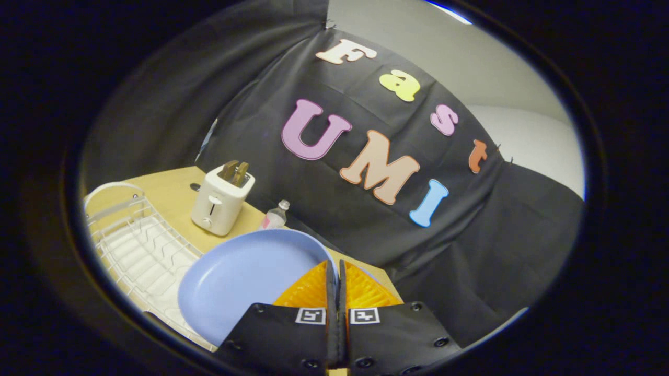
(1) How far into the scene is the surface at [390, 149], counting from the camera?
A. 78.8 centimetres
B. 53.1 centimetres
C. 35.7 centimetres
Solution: A.
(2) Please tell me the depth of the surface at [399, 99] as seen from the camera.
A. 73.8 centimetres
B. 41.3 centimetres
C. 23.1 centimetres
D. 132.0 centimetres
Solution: A.
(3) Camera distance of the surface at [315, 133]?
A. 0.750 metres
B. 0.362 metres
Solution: A.
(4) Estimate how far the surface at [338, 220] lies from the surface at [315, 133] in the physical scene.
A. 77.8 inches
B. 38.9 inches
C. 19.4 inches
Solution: C.
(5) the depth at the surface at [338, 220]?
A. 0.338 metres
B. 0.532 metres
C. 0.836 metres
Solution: C.
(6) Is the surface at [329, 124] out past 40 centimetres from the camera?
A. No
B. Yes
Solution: B.
